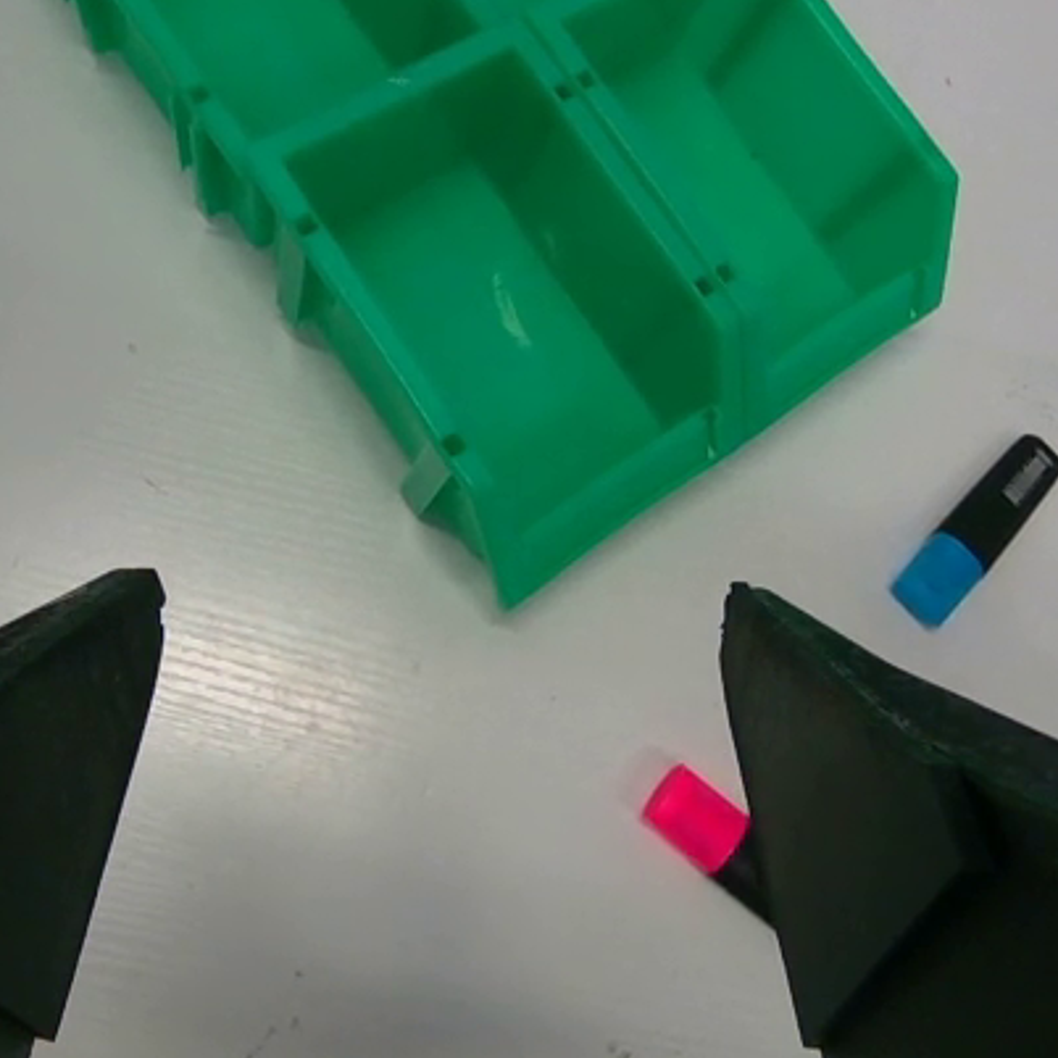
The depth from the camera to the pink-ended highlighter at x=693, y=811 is 381 millimetres.
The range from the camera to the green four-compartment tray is 378 millimetres.
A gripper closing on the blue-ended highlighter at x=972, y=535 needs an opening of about 26 millimetres.
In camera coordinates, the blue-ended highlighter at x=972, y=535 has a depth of 435 millimetres.
